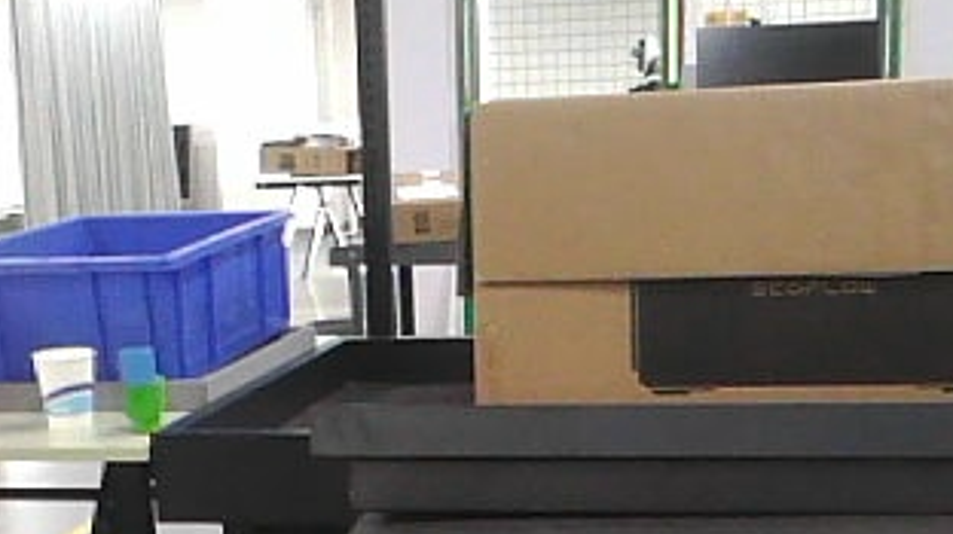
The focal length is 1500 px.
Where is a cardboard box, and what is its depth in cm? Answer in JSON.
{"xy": [859, 239], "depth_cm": 108.5}
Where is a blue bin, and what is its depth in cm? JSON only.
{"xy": [187, 285], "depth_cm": 201.0}
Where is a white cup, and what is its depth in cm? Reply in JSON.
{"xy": [65, 367], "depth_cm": 188.9}
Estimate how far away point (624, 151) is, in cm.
110.8
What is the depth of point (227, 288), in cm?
215.2
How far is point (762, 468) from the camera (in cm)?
109.9
